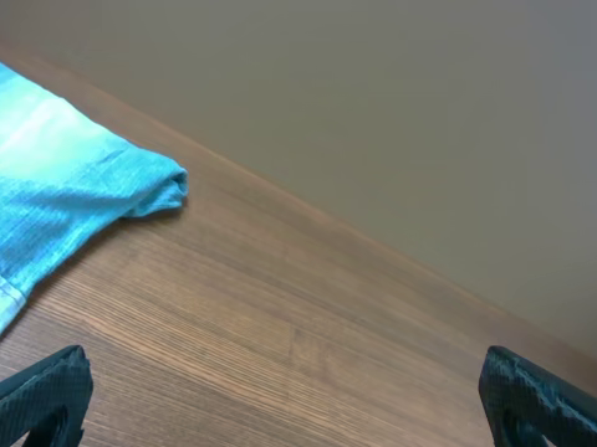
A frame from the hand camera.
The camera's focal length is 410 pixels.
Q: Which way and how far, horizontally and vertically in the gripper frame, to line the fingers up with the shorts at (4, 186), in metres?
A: 0.197 meters left, 0.026 meters down
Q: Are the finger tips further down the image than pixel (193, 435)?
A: no
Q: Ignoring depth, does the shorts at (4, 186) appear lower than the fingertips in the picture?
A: no
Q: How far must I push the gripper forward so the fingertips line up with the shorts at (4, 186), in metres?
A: 0.188 meters
